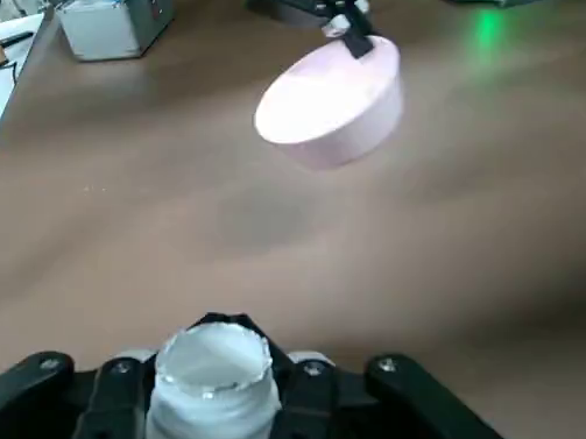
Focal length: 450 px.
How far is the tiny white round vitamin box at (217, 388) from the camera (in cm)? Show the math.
True span ≈ 2.8 cm
Opposite edges: (153, 388), (277, 388)
Span in pixels = 277 - 153 = 124 px
Depth = focal length · true span / span in pixels = 450 · 2.8 / 124 = 10.2 cm
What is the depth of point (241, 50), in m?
0.911
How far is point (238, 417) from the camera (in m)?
0.091
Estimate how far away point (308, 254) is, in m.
0.472
